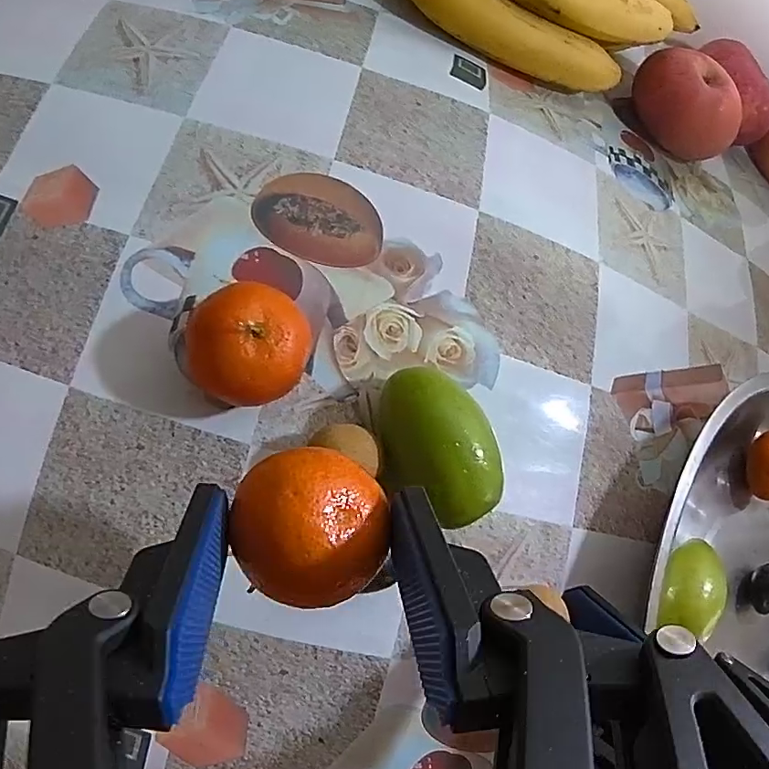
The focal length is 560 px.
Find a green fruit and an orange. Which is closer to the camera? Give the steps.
Green fruit: pixel (437, 436), depth ≈ 16.6 cm
Orange: pixel (310, 518), depth ≈ 10.8 cm
Compare the depths: 10.8 < 16.6
Closer to the camera: orange
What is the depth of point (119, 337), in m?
0.188
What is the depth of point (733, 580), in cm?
20.4
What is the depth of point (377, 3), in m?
0.269
